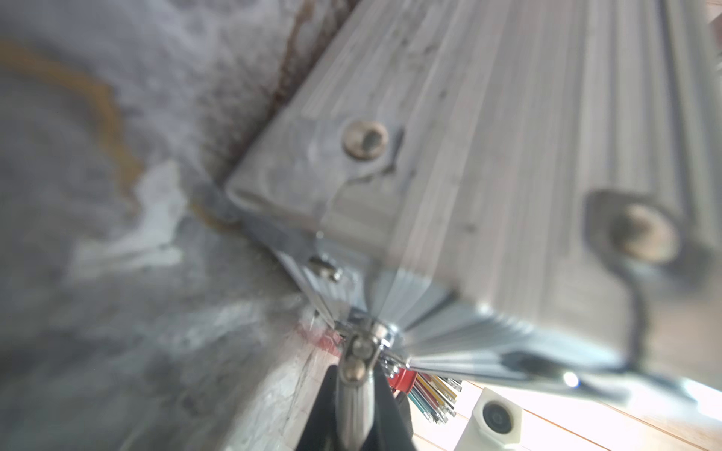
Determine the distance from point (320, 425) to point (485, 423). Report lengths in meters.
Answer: 0.210m
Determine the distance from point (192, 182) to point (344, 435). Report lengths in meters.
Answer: 0.063m
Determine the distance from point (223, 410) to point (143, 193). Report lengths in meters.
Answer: 0.059m
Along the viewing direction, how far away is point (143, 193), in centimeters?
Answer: 2.8cm
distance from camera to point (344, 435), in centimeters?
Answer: 6.2cm
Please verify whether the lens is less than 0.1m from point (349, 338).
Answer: yes
